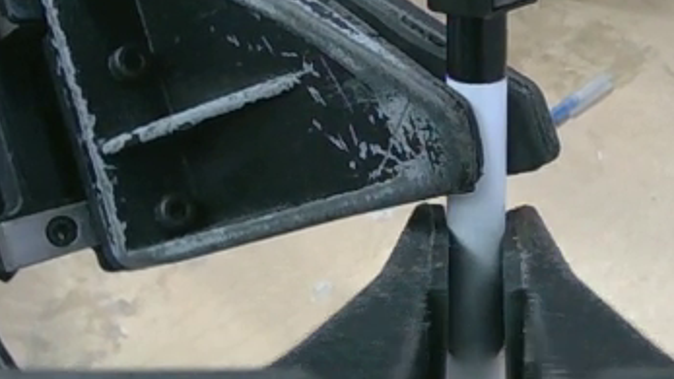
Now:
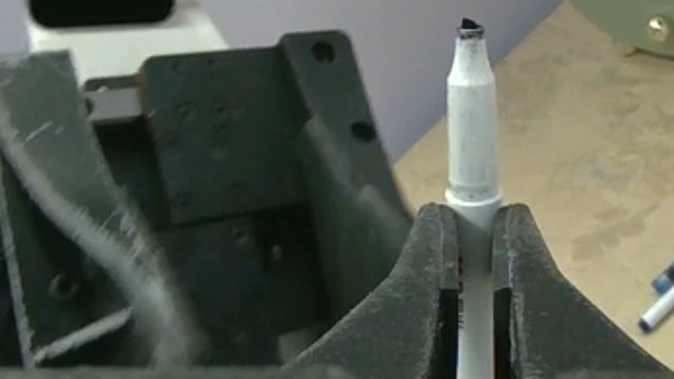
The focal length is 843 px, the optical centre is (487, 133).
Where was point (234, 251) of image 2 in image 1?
moved
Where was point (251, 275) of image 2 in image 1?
moved
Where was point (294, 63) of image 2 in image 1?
moved
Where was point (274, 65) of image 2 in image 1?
moved
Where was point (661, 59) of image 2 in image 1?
out of view
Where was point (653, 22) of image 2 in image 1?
out of view
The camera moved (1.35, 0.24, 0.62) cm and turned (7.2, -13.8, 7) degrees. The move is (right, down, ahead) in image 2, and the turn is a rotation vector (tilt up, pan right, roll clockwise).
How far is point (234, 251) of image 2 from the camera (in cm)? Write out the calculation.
In image 1: it moved, so can't triangulate
Depth ≈ 22.4 cm
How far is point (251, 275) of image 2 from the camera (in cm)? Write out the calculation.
In image 1: it moved, so can't triangulate
Depth ≈ 22.2 cm
